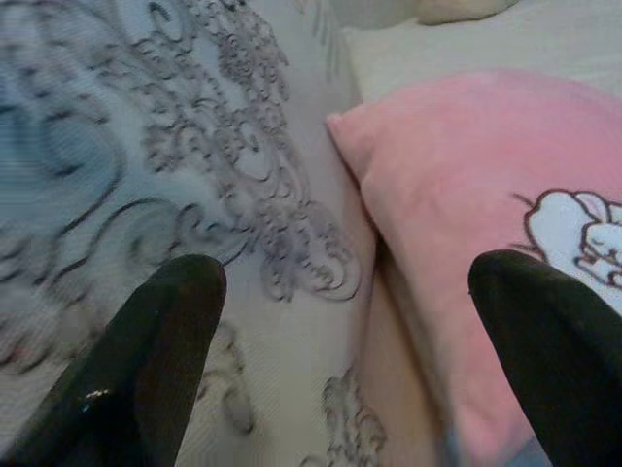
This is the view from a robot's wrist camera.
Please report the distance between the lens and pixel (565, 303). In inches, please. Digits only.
2.7

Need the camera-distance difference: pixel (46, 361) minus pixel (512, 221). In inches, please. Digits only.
-5.4

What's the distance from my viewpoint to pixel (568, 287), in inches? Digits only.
2.9

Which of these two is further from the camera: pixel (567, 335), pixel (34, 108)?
pixel (34, 108)

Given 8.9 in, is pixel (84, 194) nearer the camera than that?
Yep

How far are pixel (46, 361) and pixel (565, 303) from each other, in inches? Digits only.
4.3

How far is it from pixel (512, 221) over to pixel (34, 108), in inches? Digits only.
8.9

